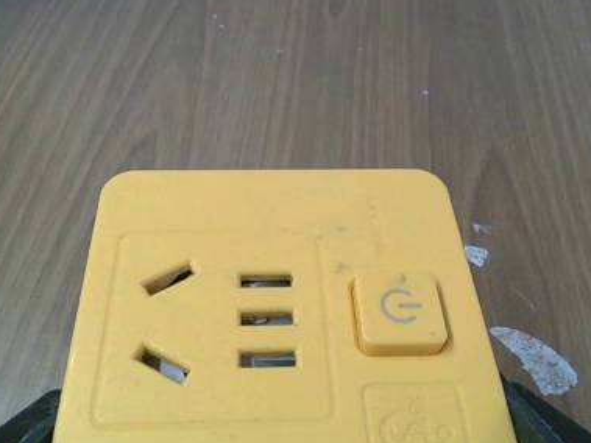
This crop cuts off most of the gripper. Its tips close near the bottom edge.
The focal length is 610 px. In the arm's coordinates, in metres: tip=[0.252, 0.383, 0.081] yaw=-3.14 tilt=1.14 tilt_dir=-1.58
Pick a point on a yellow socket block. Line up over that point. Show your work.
Yellow socket block: pixel (284, 406)
Spot straight below the gripper: (284, 424)
Offset right in the picture ≈ -0.001 m
Offset up in the picture ≈ -0.005 m (measured parallel to the ground, though from here the point appears above the landing spot)
Picture right, in the arm's axes = (cos(yaw), sin(yaw)) = (cos(-3.14), sin(-3.14)) = (-1.000, -0.002)
Picture up, in the arm's axes = (-sin(yaw), cos(yaw)) = (0.002, -1.000)
Move = offset right * picture right + offset up * picture up = -0.001 * (-1.000, -0.002) + (-0.005) * (0.002, -1.000) = (0.001, 0.005) m
New position = tip + move = (0.252, 0.383) + (0.001, 0.005) = (0.253, 0.388) m
Length of the move = sqrt(0.001^2 + 0.005^2) = 0.005 m
Lined up to begin with (within 0.02 m)? 0.005 < 0.02, so yes
